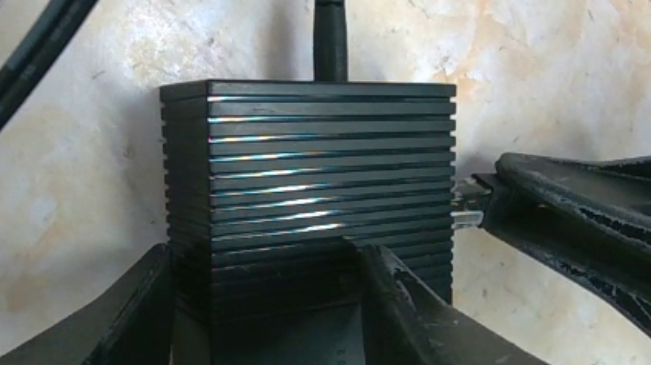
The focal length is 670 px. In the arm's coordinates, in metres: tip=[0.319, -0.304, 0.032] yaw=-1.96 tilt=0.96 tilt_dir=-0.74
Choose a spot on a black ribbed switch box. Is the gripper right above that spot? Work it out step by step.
Black ribbed switch box: at (306, 163)
Spot straight below the gripper: (270, 264)
Gap right in the picture ≈ 0.003 m
Gap up in the picture ≈ 0.023 m
Picture right, in the arm's axes = (cos(yaw), sin(yaw)) = (cos(-1.96), sin(-1.96)) = (-0.379, -0.925)
Picture up, in the arm's axes = (-sin(yaw), cos(yaw)) = (0.925, -0.379)
Move = gap right * picture right + gap up * picture up = 0.003 * (-0.379, -0.925) + 0.023 * (0.925, -0.379) = (0.020, -0.011) m
New position = tip + move = (0.319, -0.304) + (0.020, -0.011) = (0.339, -0.315) m
Length of the move = sqrt(0.020^2 + (-0.011)^2) = 0.023 m
Lined up (within 0.02 m)? 0.023 >= 0.02, so no
